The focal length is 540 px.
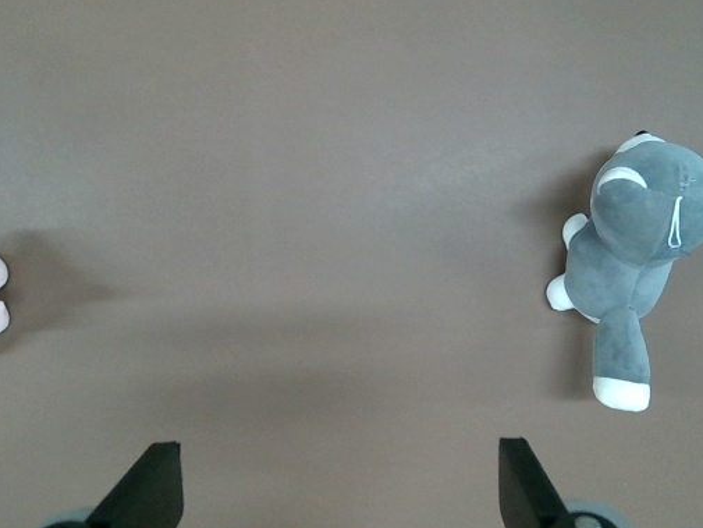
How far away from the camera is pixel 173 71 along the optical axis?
0.622m

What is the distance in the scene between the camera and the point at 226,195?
0.628 metres

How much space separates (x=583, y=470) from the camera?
24.69 inches

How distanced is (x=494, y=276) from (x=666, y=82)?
11.70 inches

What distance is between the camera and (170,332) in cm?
64.1

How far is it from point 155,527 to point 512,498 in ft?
0.297

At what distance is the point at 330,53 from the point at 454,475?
51.3 cm

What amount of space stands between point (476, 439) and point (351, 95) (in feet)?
1.399

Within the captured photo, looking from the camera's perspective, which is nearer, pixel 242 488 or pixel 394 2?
pixel 394 2

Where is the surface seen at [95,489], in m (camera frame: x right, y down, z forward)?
(-0.304, 0.268, 0.657)

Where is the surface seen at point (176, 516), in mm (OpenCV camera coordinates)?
(-49, 70, 153)

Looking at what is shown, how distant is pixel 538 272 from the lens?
0.616 m

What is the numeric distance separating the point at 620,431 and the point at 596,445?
0.106ft

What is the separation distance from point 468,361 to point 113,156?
0.476m

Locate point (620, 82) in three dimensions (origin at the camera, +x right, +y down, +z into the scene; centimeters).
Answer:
(30.8, -20.8, 59.7)

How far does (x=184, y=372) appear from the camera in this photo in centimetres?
64.3

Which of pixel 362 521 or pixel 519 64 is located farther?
pixel 362 521

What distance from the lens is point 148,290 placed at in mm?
639

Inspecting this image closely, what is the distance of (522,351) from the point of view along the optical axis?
623 millimetres

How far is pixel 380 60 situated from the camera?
2.000 feet
